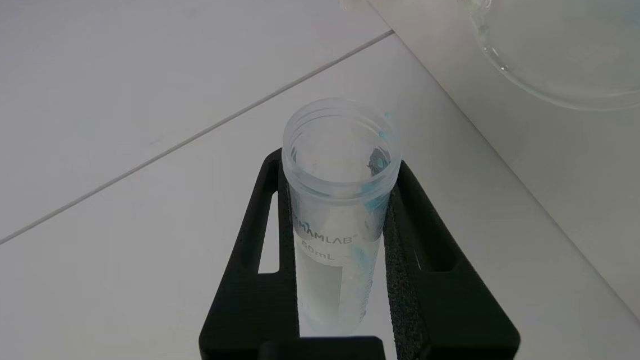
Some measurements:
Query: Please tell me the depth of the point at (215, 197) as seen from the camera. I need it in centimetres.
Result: about 37.8 cm
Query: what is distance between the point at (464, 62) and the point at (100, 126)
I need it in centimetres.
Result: about 40.7 cm
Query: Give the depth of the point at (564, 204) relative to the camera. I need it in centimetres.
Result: about 32.5 cm
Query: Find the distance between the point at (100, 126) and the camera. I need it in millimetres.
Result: about 412 mm
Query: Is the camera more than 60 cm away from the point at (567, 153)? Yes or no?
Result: no
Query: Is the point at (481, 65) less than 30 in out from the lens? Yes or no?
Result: yes
